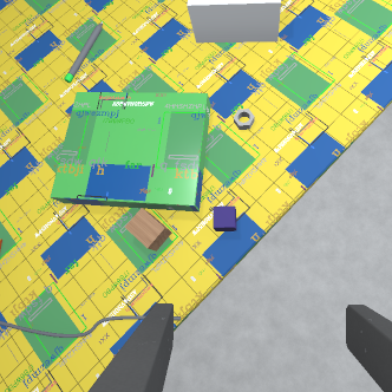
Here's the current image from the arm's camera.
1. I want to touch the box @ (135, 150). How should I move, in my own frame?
Left by 12.0 centimetres / up by 10.0 centimetres / forward by 31.2 centimetres.
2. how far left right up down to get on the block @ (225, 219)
Left by 0.1 centimetres / up by 1.1 centimetres.
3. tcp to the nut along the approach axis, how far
Approximately 33.4 centimetres.
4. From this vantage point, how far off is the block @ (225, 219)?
Approximately 39.3 centimetres.
